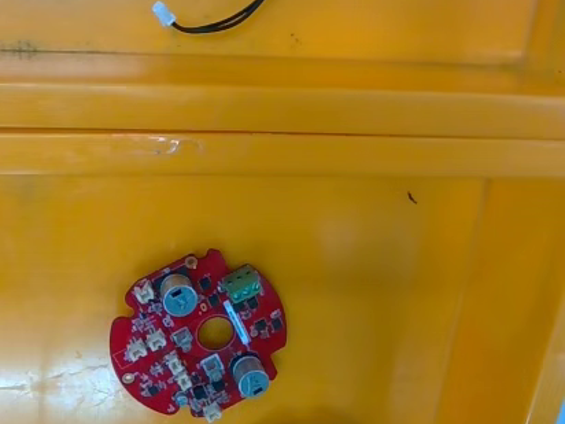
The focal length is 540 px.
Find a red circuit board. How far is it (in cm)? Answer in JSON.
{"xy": [143, 351], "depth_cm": 26.7}
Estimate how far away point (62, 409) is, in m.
0.298
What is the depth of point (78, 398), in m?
0.296
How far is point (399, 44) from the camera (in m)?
0.240
